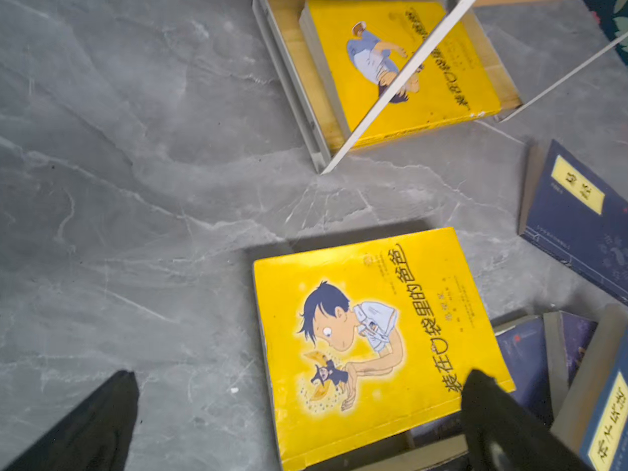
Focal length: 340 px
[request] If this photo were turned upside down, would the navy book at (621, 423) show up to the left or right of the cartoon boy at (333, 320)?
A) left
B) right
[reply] A
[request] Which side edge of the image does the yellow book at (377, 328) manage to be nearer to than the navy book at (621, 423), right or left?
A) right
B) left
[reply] B
